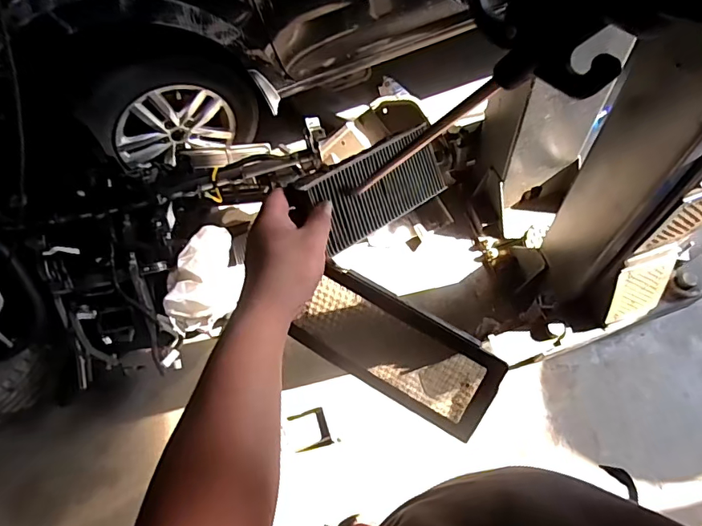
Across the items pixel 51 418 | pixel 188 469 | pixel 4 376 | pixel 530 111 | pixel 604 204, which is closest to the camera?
pixel 188 469

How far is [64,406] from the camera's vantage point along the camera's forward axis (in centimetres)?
153.6

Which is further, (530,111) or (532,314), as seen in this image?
(532,314)

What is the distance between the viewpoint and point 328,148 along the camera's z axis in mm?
1718

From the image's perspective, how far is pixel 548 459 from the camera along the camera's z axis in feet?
4.318

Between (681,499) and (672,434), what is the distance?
0.191m

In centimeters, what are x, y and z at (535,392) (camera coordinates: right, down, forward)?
(56.4, 39.4, 139.8)

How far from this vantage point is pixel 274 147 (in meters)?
1.835

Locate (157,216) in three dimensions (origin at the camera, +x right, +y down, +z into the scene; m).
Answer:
(-0.517, -0.127, 1.328)

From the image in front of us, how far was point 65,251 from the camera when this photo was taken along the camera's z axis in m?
1.322

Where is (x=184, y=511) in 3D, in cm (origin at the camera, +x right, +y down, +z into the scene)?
(-11.3, 17.2, 33.7)

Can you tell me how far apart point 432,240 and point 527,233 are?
0.324 meters

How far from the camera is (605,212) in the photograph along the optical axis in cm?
102.5

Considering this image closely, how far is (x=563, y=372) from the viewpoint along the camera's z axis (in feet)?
4.647

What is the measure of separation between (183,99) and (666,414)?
1790 mm

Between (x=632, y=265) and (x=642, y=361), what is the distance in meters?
0.456

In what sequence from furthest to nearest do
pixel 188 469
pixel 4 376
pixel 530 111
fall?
pixel 4 376 > pixel 530 111 > pixel 188 469

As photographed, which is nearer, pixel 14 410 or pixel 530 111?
pixel 530 111

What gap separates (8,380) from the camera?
4.604 feet

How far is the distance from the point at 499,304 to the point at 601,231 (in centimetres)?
54.6

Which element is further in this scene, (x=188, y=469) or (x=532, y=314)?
(x=532, y=314)

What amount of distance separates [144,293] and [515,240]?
1.177m

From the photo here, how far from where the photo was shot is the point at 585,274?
3.863 ft
